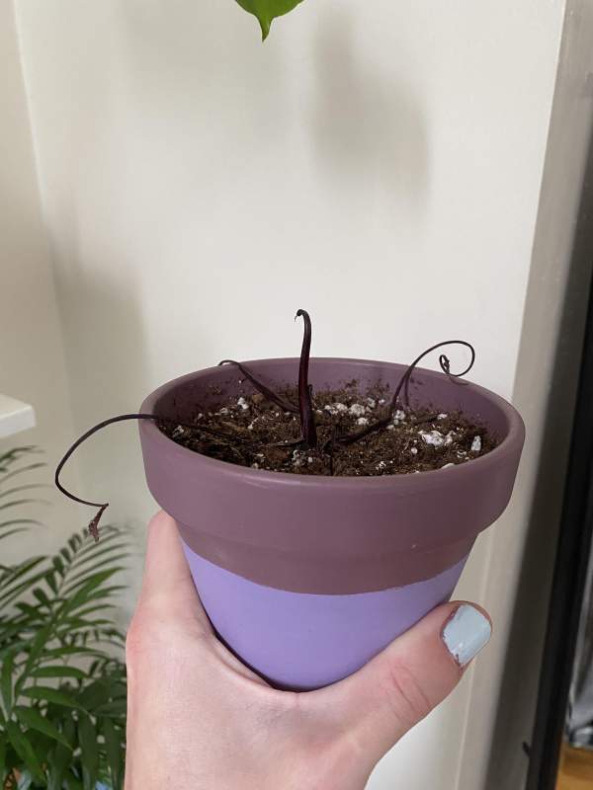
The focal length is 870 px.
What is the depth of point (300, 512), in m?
0.231
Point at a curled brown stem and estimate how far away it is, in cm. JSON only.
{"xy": [104, 425], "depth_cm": 25.8}
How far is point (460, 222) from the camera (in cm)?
33.8
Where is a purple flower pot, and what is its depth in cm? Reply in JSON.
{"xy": [323, 530], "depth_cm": 23.2}
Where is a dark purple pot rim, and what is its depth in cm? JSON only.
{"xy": [332, 481], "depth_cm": 22.9}
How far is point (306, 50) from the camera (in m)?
0.357
